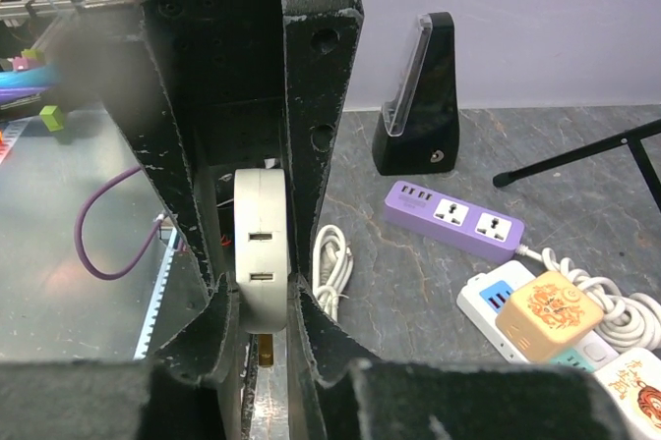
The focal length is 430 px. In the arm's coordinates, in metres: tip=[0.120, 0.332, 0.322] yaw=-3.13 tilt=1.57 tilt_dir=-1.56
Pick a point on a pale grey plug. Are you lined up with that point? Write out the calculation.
Pale grey plug: at (262, 227)
Spot straight below the gripper: (268, 282)
Error right in the image ≈ 0.001 m
Error up in the image ≈ 0.006 m
Image right, in the arm's axes = (cos(yaw), sin(yaw)) = (cos(-3.13), sin(-3.13)) = (-1.000, -0.012)
Image up, in the arm's axes = (-sin(yaw), cos(yaw)) = (0.012, -1.000)
Move = error right × image right + error up × image up = 0.001 × (-1.000, -0.012) + 0.006 × (0.012, -1.000) = (-0.001, -0.006) m
Target = tip + move = (0.120, 0.332) + (-0.001, -0.006) = (0.119, 0.326) m
Length of the move = √((-0.001)² + (-0.006)²) = 0.006 m
Lined up (within 0.02 m)? 0.006 < 0.02, so yes
